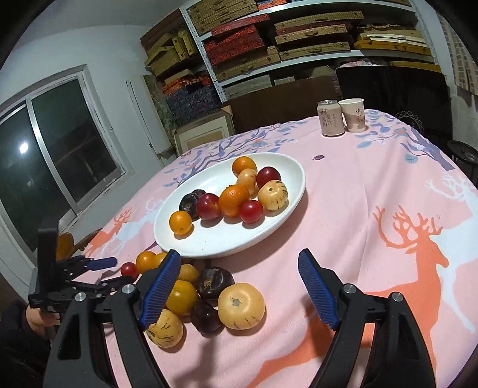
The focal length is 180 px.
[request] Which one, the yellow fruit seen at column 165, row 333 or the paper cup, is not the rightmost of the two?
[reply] The yellow fruit
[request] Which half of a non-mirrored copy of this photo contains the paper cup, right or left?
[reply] Right
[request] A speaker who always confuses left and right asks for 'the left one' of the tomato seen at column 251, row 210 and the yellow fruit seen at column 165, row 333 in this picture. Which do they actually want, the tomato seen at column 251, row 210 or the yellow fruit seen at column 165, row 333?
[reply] The tomato
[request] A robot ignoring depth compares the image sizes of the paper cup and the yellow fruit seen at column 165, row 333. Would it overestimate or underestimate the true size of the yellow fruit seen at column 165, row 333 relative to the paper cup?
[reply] Overestimate
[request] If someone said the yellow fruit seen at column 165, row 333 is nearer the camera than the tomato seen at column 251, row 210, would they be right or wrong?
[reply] Right
